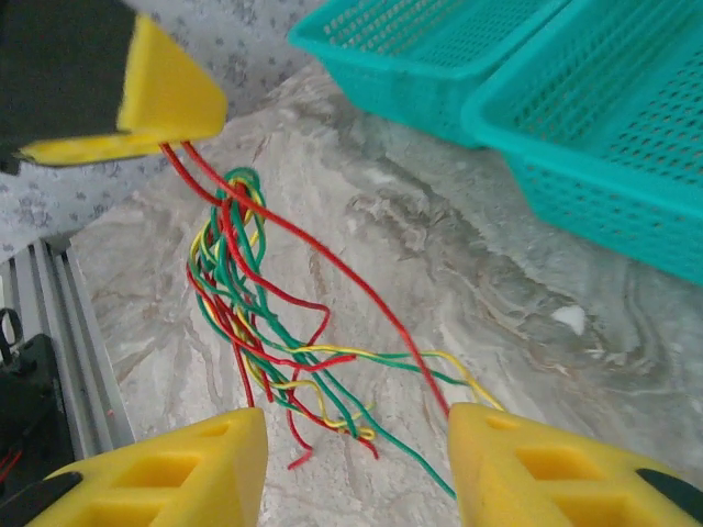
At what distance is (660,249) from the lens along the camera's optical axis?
9.91 inches

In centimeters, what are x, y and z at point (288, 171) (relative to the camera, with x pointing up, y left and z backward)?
(10.4, 7.3, -48.6)

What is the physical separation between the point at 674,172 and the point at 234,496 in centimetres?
36.6

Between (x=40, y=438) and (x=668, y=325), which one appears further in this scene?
(x=40, y=438)

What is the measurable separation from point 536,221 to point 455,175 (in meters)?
0.091

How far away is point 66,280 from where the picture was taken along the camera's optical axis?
521 mm

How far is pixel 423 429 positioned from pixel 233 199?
185 millimetres

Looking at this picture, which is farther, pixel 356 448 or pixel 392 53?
pixel 392 53

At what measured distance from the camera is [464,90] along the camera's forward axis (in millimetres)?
317

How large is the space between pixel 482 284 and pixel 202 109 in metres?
0.234

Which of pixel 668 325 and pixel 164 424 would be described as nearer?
pixel 668 325

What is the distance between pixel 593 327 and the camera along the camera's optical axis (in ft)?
0.882

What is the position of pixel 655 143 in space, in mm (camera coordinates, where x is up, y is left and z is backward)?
(95, -238, -334)

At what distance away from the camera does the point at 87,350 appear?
41.9 centimetres

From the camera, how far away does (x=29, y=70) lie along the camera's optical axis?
0.115 m

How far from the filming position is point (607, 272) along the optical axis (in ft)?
0.944

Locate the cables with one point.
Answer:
(265, 318)

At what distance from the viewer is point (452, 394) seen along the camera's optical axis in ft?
0.900
